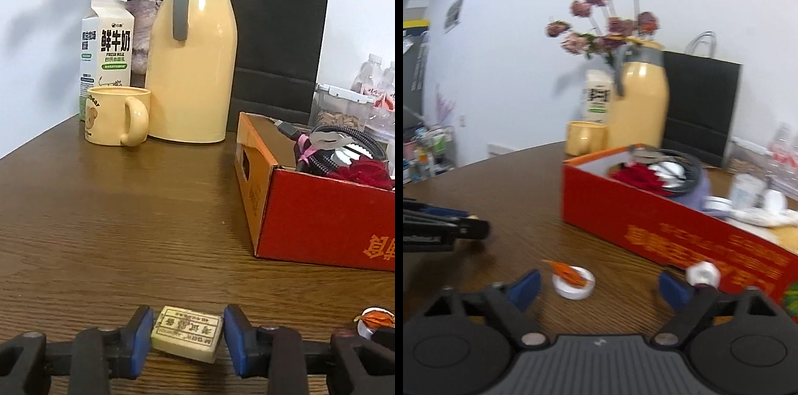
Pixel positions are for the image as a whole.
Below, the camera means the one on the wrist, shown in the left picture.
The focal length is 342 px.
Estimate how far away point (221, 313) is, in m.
0.195
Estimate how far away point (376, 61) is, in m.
0.606
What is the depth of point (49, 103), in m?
0.722
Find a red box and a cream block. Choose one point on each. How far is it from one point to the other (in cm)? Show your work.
Red box: pixel (366, 230), depth: about 22.7 cm
Cream block: pixel (188, 333), depth: about 15.0 cm
Gap across the image: about 13.8 cm
Depth gap = 22.7 - 15.0 = 7.7 cm
Distance = sqrt(gap across the image^2 + depth gap^2) = sqrt(13.8^2 + 7.7^2) = 15.8 cm
